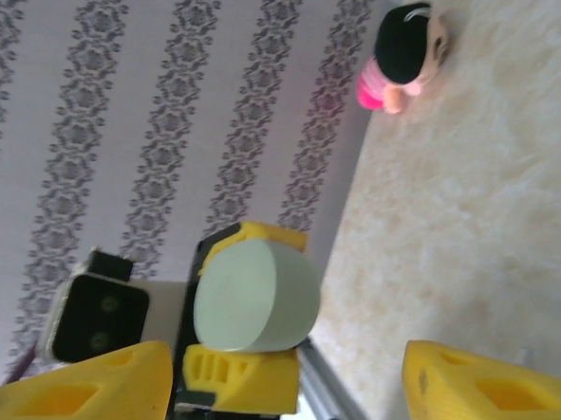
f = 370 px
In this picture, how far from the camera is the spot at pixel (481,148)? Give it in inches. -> 17 inches.
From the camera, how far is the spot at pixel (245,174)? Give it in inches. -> 27 inches.
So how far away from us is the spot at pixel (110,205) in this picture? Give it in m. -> 0.64 metres.
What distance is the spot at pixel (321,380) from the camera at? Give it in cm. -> 64 centimetres.
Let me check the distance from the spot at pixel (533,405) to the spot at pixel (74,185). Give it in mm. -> 681 millimetres.
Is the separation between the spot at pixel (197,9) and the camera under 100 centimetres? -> Yes.
